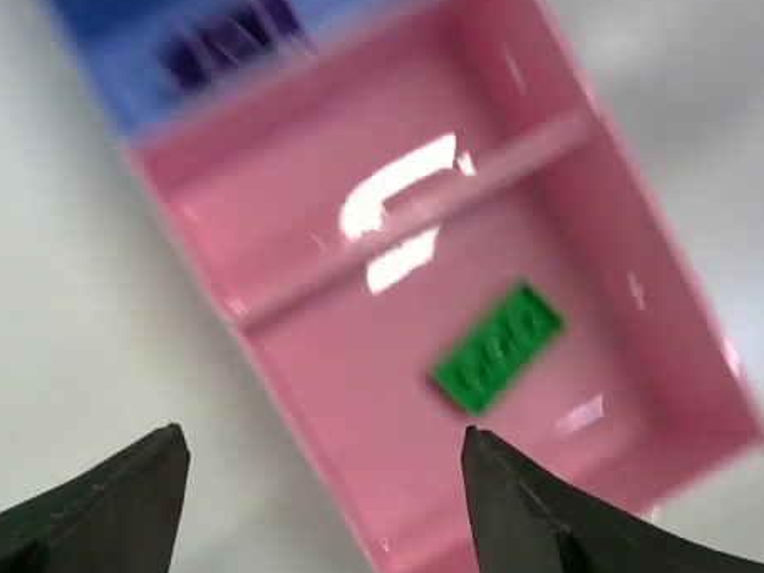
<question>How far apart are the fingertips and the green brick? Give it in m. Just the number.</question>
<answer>0.183</answer>
